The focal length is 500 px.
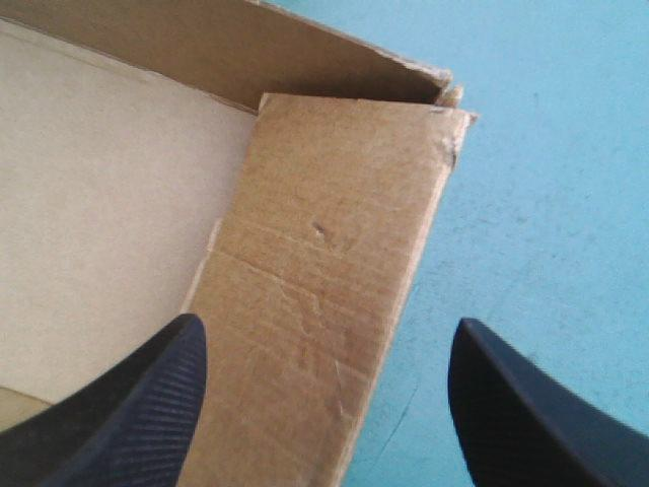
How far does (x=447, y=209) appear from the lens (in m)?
0.27

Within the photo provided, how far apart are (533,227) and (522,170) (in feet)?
0.10

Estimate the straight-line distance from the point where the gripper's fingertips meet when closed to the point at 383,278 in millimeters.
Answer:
48

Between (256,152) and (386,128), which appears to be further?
(256,152)

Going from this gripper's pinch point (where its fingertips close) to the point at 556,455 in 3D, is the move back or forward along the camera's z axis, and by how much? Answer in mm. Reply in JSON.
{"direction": "back", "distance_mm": 51}

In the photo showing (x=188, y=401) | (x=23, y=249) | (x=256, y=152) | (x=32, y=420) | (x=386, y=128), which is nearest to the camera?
(x=32, y=420)

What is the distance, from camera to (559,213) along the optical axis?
276 millimetres

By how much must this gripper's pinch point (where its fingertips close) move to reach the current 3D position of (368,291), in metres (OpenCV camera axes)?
(0.014, -0.008, 0.044)

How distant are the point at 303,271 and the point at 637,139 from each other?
0.21m

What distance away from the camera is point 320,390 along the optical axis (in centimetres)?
16.8

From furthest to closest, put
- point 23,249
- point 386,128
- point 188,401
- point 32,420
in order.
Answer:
point 23,249 > point 386,128 > point 188,401 > point 32,420

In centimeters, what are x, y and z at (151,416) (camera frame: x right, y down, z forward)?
(-3.0, 3.4, 8.8)

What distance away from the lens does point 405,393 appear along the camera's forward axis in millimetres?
265

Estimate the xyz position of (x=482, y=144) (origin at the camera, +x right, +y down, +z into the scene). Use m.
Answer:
(0.087, -0.042, 0.276)

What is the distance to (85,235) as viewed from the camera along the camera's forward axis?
26.1cm

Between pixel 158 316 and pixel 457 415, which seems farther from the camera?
pixel 158 316

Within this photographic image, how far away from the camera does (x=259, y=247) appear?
20.4 cm

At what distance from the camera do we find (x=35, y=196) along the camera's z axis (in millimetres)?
261

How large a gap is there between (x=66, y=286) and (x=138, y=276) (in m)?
0.04

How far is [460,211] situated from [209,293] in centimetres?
14.2

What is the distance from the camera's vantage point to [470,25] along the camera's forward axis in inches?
11.03

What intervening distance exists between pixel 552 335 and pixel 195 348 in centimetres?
22.3

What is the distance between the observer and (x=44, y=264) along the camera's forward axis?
25.9cm

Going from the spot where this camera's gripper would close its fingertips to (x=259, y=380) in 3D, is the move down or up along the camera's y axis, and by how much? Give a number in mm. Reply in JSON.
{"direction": "down", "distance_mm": 27}

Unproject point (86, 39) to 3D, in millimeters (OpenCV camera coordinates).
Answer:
(-119, -91, 255)

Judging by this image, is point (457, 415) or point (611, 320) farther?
point (611, 320)

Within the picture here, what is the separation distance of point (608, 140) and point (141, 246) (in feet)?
0.85
